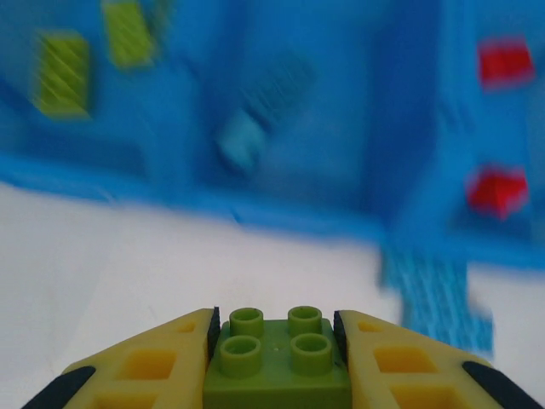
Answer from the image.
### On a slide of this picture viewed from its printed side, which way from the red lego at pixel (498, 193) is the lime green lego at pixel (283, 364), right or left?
left

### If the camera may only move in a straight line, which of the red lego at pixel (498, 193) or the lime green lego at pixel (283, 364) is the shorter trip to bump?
the lime green lego

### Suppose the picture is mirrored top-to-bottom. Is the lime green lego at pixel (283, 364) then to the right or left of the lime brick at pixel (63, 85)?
right

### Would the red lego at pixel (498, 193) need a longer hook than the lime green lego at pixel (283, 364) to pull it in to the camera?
yes

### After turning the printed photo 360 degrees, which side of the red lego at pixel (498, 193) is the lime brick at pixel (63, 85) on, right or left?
left

